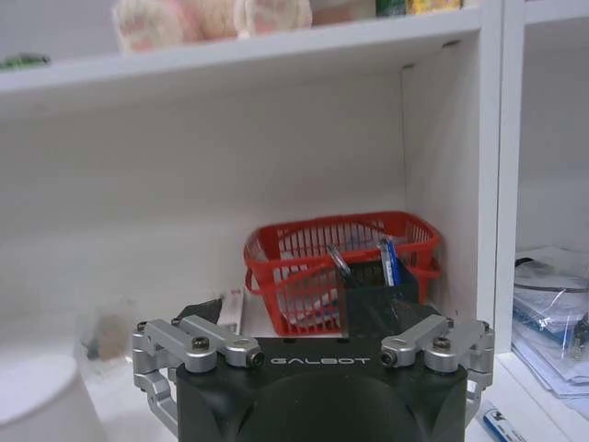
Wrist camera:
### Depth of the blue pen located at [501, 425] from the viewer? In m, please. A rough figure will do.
Approximately 0.29 m

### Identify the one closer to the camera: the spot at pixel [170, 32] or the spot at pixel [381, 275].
The spot at pixel [170, 32]

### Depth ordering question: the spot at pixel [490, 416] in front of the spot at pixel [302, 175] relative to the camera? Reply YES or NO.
YES

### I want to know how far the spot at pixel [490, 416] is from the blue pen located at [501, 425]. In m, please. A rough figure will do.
Approximately 0.01 m

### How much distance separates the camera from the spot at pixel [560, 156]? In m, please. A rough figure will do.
Approximately 0.57 m

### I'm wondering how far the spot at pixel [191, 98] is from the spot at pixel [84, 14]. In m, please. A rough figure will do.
Approximately 0.19 m

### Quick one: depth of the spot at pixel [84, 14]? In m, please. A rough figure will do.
Approximately 0.52 m

